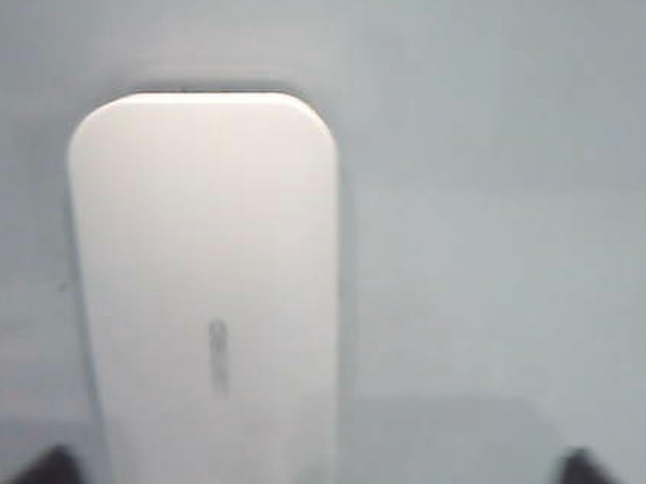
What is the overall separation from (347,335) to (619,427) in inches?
4.24

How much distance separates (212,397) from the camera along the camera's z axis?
8.37 inches

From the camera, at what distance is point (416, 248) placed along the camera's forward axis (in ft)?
0.684

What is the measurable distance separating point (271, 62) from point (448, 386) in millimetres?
120

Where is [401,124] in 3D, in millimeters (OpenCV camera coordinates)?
(22, -34, 194)

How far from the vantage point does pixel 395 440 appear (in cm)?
23.5

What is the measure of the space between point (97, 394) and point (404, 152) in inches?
4.57

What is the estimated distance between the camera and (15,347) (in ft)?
0.694

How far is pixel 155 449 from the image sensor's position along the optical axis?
0.222 meters

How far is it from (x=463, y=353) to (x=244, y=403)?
2.82 inches

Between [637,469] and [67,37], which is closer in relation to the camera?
[67,37]

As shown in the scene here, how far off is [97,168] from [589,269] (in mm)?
151

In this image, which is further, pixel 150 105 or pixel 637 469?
pixel 637 469

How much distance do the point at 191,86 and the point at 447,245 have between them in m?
0.088

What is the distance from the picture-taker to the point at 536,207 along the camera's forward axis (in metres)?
0.208

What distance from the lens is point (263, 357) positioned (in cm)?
20.9

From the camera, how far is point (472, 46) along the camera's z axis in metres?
0.187

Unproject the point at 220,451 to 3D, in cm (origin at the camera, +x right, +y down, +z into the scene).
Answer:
(-3.2, 6.5, 22.3)

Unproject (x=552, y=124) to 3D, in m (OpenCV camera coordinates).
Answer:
(0.068, -0.035, 0.197)

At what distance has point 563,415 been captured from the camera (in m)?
0.238
